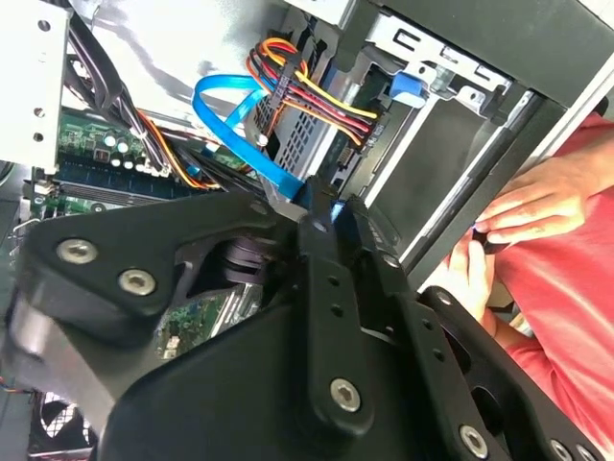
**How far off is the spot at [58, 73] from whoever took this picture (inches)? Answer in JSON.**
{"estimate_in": 5.1}

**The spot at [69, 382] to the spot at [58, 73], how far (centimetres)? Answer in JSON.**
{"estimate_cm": 11.2}

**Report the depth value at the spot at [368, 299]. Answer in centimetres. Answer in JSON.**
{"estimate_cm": 11.2}

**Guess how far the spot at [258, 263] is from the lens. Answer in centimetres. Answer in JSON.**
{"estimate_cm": 11.0}

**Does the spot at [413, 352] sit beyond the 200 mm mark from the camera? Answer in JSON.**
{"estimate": false}

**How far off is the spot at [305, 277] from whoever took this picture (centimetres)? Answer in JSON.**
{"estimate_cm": 8.9}

